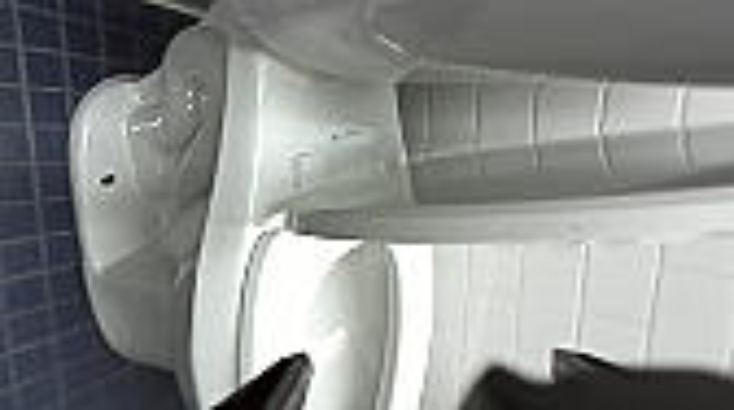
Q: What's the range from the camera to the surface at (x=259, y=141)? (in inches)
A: 13.7 in
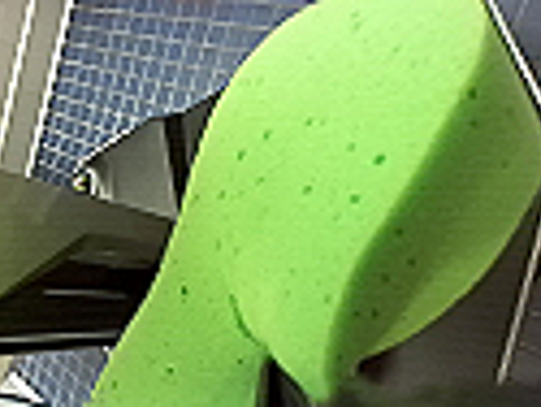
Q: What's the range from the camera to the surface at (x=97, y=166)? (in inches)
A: 24.1 in
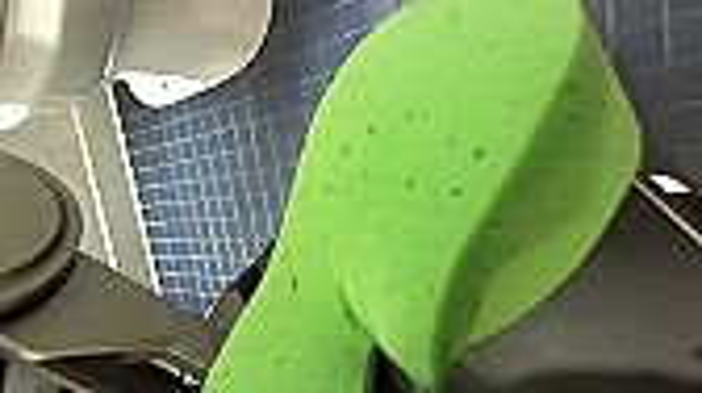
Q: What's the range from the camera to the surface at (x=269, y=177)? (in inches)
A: 31.6 in
